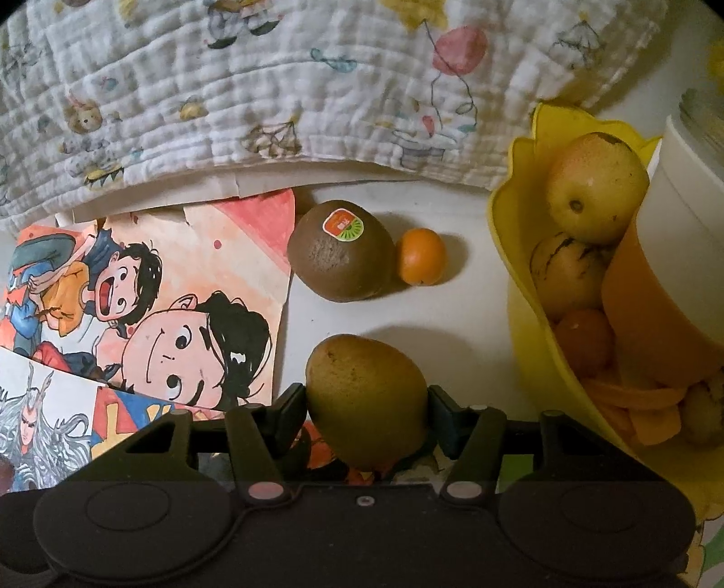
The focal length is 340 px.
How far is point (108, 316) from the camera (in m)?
0.22
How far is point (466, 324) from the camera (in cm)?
19.7
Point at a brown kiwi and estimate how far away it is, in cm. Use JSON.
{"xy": [340, 251], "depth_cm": 17.6}
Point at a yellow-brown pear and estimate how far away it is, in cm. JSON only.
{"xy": [367, 398], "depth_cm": 12.2}
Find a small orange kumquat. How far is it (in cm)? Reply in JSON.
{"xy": [421, 257], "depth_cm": 19.1}
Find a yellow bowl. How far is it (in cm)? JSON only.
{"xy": [521, 271], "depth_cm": 9.7}
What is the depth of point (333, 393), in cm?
12.5
